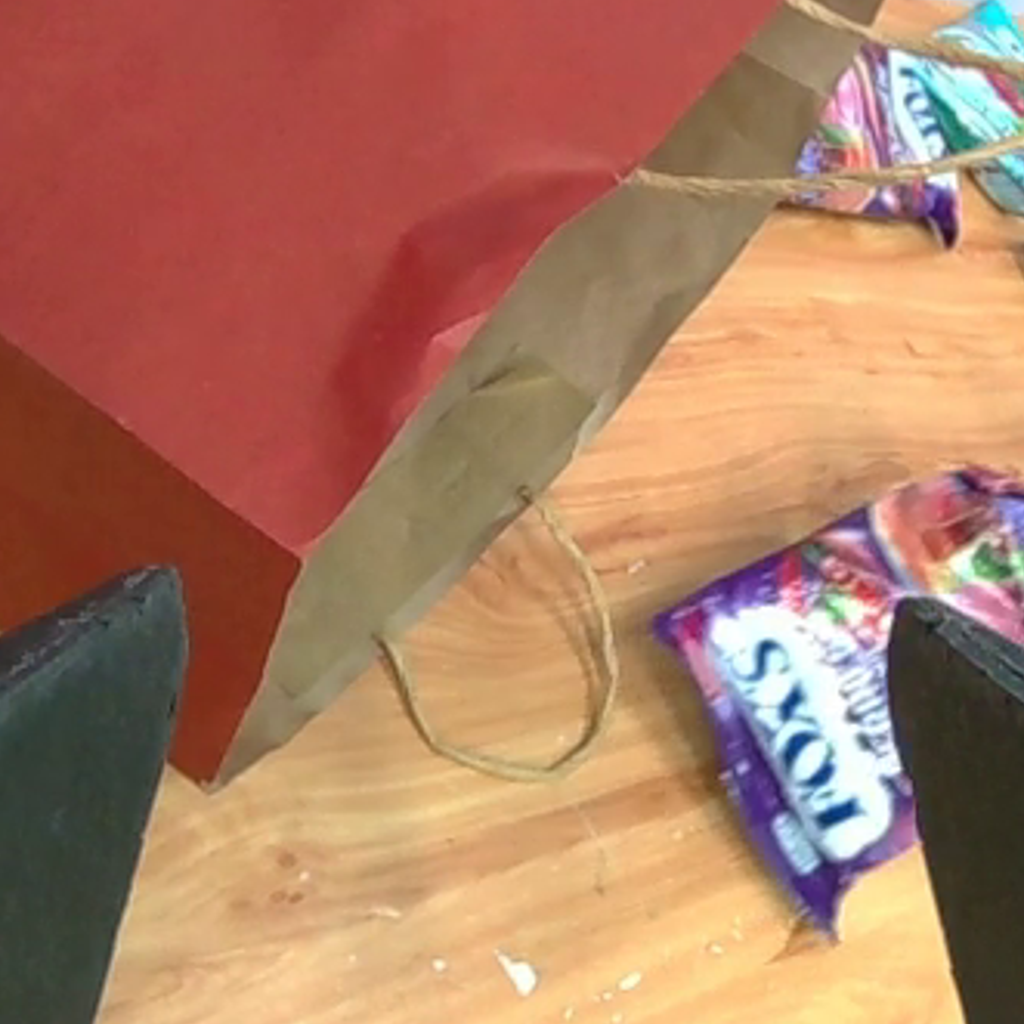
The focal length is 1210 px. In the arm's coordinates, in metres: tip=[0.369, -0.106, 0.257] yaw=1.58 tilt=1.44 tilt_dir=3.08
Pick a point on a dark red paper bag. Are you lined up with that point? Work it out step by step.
Dark red paper bag: at (116, 106)
Spot straight below the gripper: (126, 922)
Gap right in the image: about -0.061 m
Gap up in the image: about 0.136 m
Image right, in the arm's axes = (cos(yaw), sin(yaw)) = (cos(1.58), sin(1.58)) = (-0.009, 1.000)
Image up, in the arm's axes = (-sin(yaw), cos(yaw)) = (-1.000, -0.009)
Move = gap right * image right + gap up * image up = -0.061 * (-0.009, 1.000) + 0.136 * (-1.000, -0.009) = (-0.135, -0.062) m
New position = tip + move = (0.369, -0.106) + (-0.135, -0.062) = (0.234, -0.168) m
Length of the move = sqrt((-0.135)^2 + (-0.062)^2) = 0.149 m
Lined up (within 0.02 m)? 0.149 >= 0.02, so no
